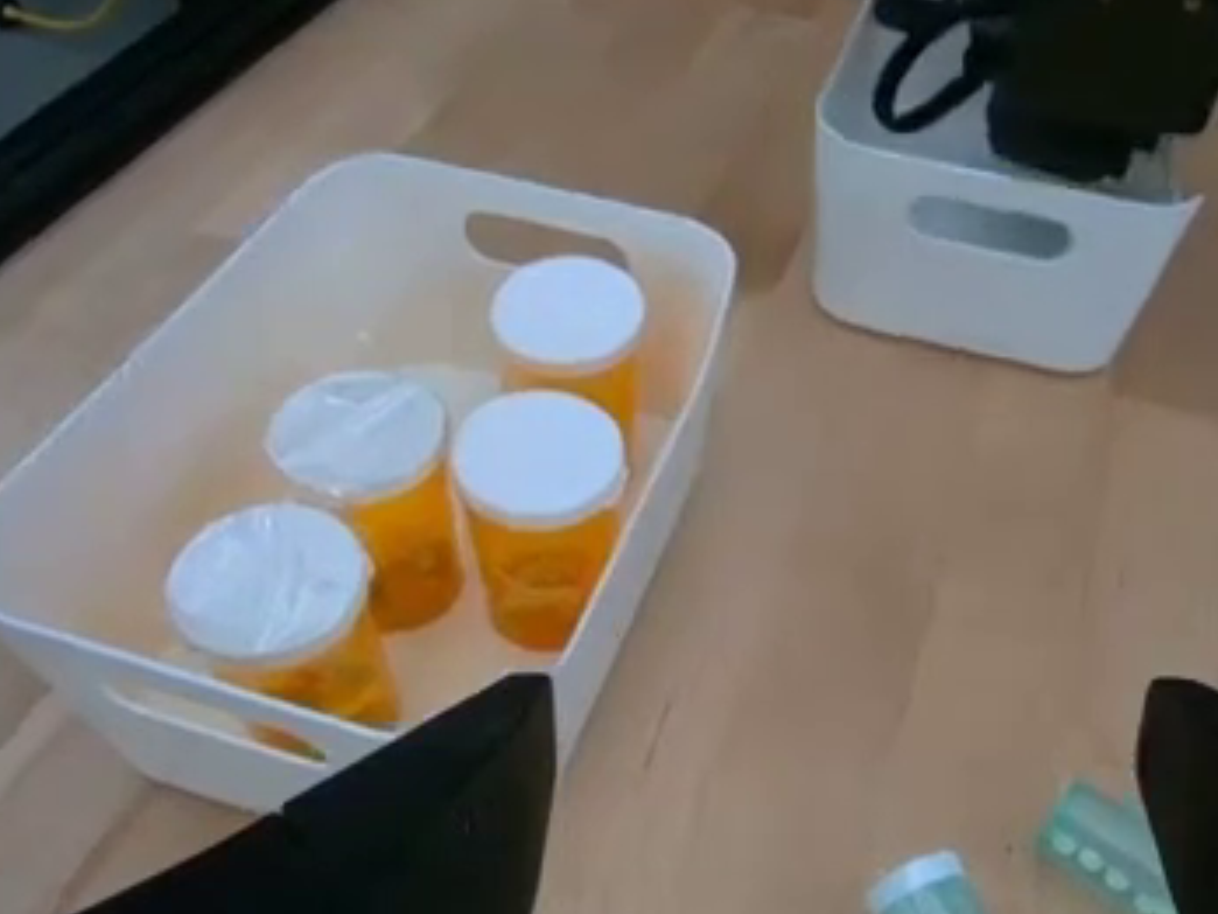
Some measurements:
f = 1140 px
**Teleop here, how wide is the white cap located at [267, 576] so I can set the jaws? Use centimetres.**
Looks like 4.3 cm.

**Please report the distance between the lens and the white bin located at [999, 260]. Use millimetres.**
Maybe 407 mm.

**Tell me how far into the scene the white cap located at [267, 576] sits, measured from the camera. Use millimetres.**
Maybe 262 mm.

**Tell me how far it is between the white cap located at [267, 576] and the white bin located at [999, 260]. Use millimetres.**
I get 272 mm.

